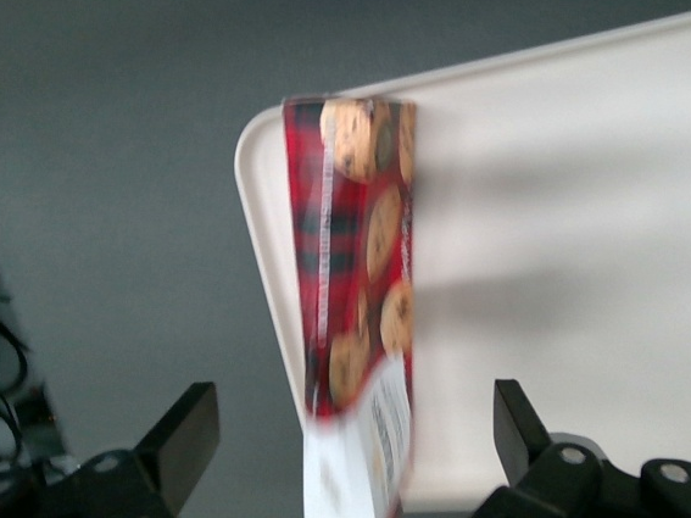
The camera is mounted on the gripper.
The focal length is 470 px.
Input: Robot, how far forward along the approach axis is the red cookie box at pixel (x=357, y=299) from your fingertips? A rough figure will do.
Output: 2 cm
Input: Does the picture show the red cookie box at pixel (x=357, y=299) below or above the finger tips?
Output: Above
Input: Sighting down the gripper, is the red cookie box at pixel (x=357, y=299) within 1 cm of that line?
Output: No
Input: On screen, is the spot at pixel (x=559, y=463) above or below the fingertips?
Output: Below
